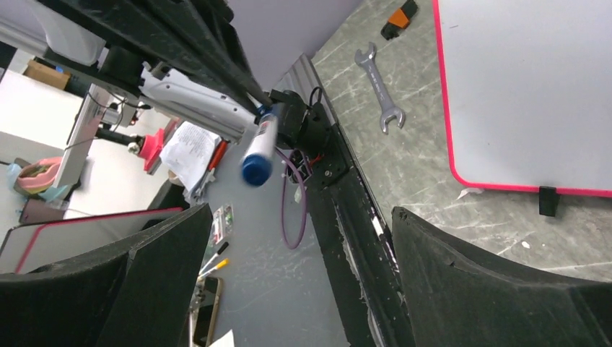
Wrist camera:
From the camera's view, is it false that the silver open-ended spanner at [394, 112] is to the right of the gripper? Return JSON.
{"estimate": "no"}
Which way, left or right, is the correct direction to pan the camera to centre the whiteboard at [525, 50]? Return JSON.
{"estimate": "right"}
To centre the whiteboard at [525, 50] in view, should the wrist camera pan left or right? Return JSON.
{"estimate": "right"}
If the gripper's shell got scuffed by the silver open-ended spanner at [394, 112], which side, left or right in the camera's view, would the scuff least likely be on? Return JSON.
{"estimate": "left"}
